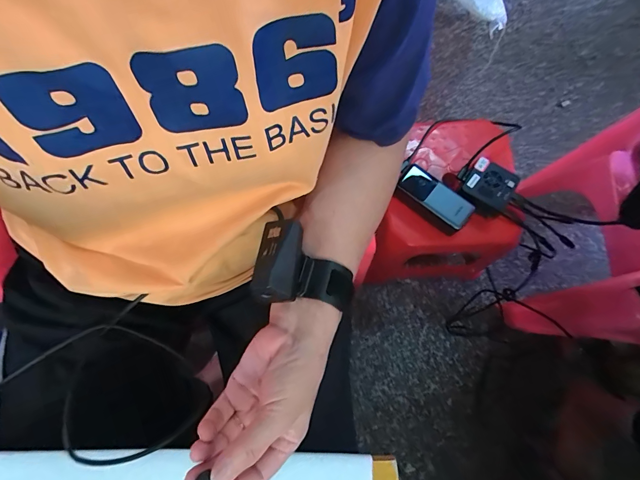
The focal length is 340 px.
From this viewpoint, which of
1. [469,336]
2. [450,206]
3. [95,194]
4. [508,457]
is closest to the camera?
[95,194]

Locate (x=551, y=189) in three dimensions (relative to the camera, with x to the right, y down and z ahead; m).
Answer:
(0.721, -0.156, 1.063)

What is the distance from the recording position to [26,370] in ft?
1.245

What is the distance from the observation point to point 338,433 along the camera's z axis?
0.383m

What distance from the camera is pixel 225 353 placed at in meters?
0.452

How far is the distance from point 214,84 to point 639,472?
3.401ft

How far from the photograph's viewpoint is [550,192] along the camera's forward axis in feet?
3.523

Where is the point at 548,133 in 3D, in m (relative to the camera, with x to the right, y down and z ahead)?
(0.916, -0.428, 1.367)

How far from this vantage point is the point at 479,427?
0.852m

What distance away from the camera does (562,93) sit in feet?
4.621

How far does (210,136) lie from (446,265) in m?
0.867

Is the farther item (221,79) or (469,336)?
(469,336)

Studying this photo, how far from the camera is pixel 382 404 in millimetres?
867

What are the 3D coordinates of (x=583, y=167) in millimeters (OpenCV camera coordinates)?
(665, -184, 863)

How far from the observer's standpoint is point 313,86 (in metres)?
0.232

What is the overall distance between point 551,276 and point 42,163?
4.229 ft

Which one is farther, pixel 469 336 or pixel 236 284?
pixel 469 336

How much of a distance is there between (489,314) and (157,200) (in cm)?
94.6

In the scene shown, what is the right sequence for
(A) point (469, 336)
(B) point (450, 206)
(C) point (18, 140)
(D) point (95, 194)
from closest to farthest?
(C) point (18, 140)
(D) point (95, 194)
(B) point (450, 206)
(A) point (469, 336)

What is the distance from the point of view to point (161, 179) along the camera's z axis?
250mm

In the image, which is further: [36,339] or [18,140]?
[36,339]

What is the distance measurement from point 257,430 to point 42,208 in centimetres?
23.1

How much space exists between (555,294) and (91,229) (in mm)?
883
